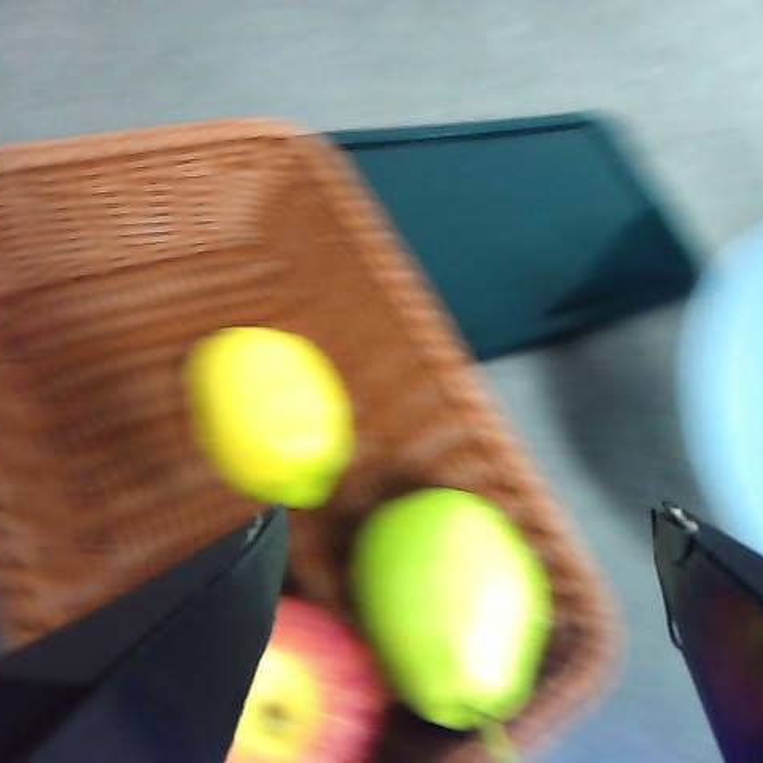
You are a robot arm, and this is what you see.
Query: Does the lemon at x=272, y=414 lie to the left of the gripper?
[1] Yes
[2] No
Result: 1
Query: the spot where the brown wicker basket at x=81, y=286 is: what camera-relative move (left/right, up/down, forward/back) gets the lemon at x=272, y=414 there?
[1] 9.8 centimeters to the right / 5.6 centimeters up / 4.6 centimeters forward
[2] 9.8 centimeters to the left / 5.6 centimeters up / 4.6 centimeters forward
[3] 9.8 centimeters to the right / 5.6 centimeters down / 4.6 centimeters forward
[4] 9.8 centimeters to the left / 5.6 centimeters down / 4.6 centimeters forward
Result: 2
